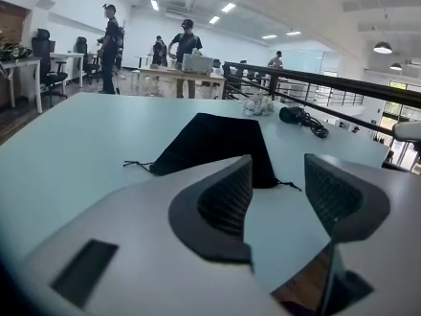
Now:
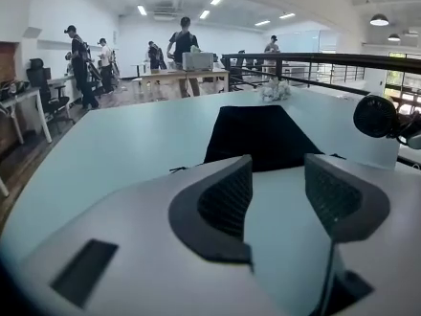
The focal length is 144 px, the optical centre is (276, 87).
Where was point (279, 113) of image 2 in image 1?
[254, 129]
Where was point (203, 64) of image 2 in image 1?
[202, 68]
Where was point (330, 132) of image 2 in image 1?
[299, 157]
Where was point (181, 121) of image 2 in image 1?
[156, 119]
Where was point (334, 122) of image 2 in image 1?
[308, 146]
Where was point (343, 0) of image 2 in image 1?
[349, 24]
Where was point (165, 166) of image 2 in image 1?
[124, 157]
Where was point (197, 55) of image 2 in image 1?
[198, 58]
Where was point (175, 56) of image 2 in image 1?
[177, 55]
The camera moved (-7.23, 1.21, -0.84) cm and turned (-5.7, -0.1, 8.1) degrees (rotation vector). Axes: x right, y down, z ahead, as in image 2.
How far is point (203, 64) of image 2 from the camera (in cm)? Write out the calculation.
Same point in image 1: (202, 68)
Lens distortion: too large to triangulate
Estimated depth: about 195.6 cm
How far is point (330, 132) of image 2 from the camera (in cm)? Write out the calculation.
Same point in image 1: (299, 157)
Lens distortion: too large to triangulate
Estimated depth: about 40.2 cm
